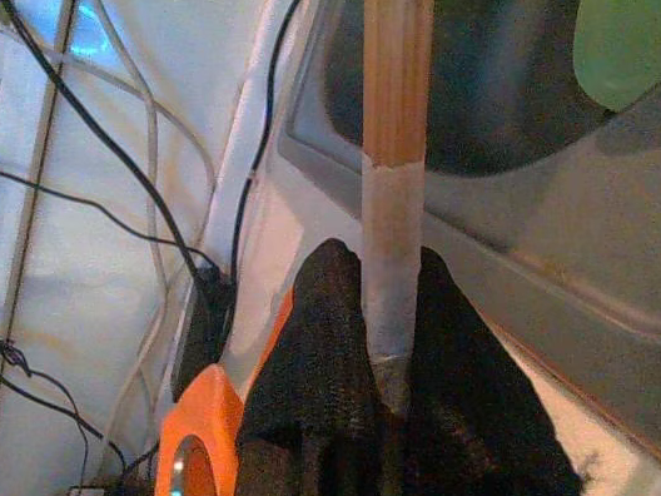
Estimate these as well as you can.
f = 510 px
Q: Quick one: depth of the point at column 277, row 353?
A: 69 millimeters, roughly.
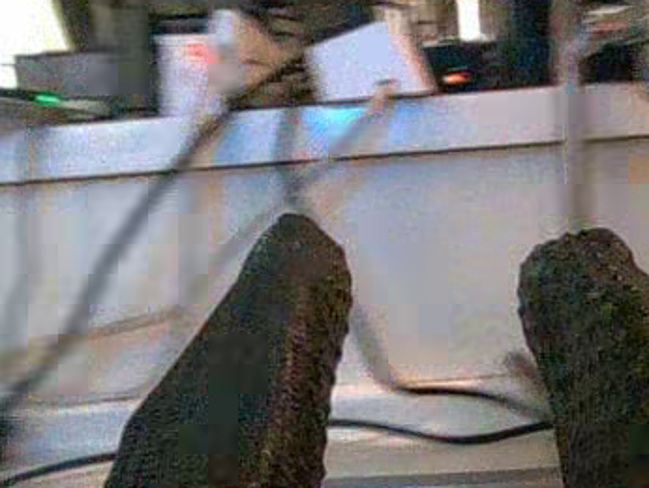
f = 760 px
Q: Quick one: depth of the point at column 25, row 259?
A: 552 millimeters, roughly.
